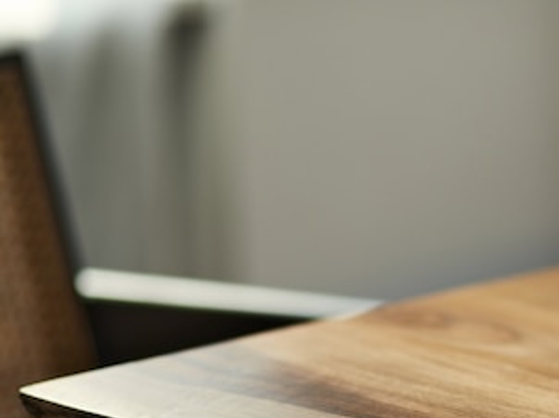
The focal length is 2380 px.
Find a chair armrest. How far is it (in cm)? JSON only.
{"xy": [191, 309], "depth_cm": 269.8}
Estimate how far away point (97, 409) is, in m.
2.023
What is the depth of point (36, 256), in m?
2.855
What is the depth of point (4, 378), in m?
2.797
